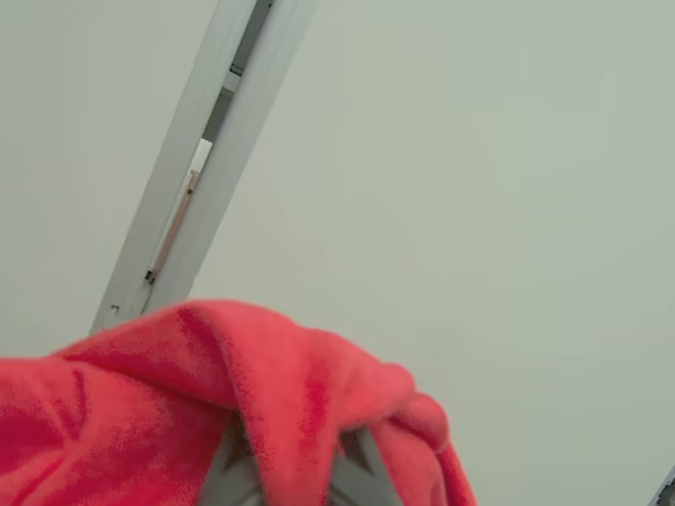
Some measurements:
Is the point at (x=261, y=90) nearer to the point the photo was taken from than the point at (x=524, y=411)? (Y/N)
Y.
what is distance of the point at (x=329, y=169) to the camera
Close to 687 mm.
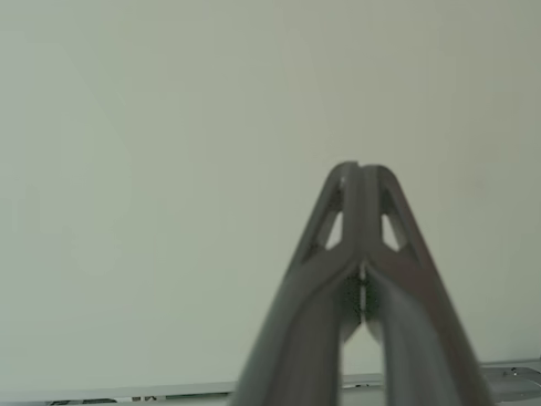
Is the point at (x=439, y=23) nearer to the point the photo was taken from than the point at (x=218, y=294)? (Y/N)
Y.
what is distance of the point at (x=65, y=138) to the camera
Close to 697 mm.
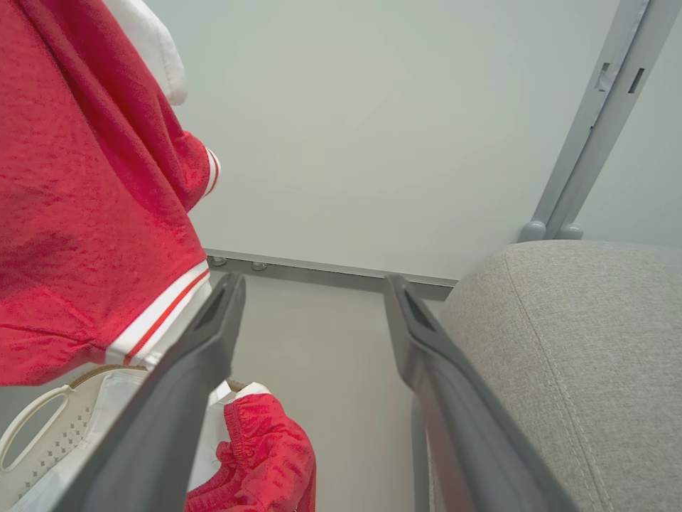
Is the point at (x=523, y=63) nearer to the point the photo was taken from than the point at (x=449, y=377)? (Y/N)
N.
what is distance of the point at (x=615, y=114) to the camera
Close to 568 mm.
